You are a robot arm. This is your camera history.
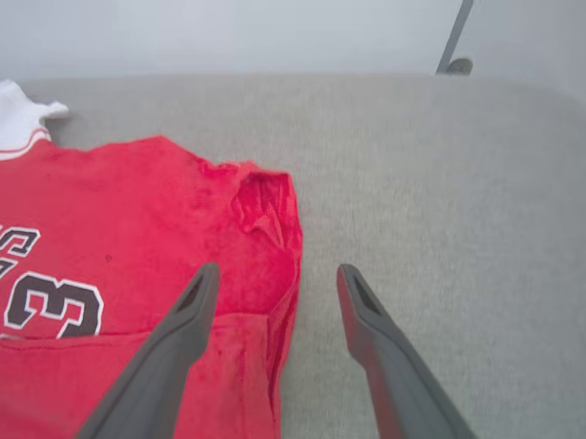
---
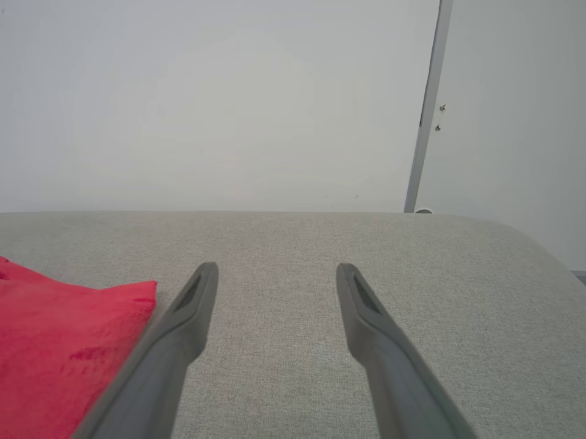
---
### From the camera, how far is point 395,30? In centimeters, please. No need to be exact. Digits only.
52

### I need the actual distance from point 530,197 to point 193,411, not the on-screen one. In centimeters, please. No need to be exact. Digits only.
82

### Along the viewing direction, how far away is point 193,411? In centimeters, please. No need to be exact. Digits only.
20

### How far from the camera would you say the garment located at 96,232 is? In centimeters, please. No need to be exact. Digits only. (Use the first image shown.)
24

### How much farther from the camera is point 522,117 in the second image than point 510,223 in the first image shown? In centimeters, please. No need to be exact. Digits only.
39

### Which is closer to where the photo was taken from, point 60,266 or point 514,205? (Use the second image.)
point 60,266

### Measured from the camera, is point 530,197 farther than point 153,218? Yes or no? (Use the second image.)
Yes.

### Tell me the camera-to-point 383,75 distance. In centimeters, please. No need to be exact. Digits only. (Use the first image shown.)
36

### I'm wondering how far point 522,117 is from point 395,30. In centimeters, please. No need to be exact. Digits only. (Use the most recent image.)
33

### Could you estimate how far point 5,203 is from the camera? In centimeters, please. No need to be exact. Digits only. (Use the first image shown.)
25

